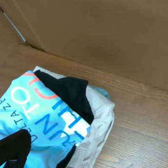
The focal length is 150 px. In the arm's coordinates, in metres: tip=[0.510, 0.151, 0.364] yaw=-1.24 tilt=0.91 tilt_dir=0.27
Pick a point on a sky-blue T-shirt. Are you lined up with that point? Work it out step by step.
Sky-blue T-shirt: at (6, 118)
Going straight down, the gripper lands at: (93, 153)
Gap right in the image ≈ -0.165 m
Gap up in the image ≈ 0.052 m
Image right, in the arm's axes = (cos(yaw), sin(yaw)) = (cos(-1.24), sin(-1.24)) = (0.325, -0.946)
Image up, in the arm's axes = (-sin(yaw), cos(yaw)) = (0.946, 0.325)
Move = gap right * image right + gap up * image up = -0.165 * (0.325, -0.946) + 0.052 * (0.946, 0.325) = (-0.004, 0.173) m
Goal = tip + move = (0.510, 0.151) + (-0.004, 0.173) = (0.506, 0.324) m
Distance to move = sqrt((-0.004)^2 + 0.173^2) = 0.173 m
Lined up (within 0.02 m)? 0.173 >= 0.02, so no
